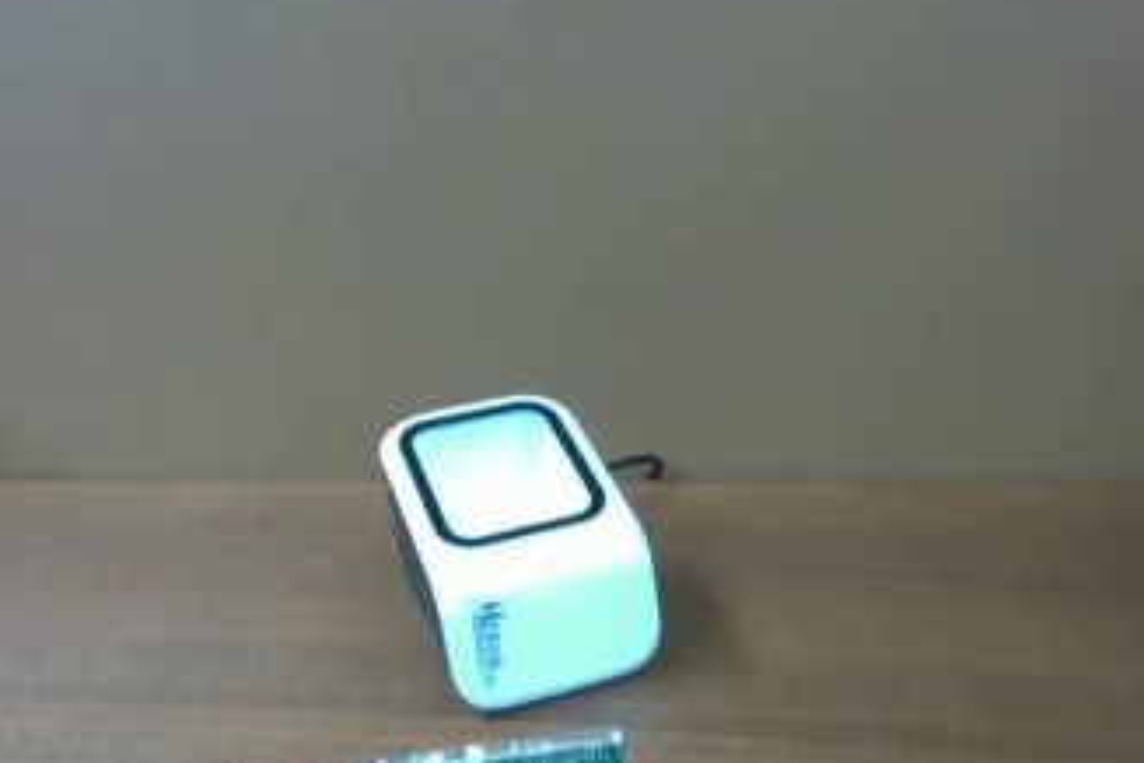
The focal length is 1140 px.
The distance between the lens and the white square scanner at (516, 519) is 455 millimetres.
The white square scanner at (516, 519) measures 92 millimetres across.
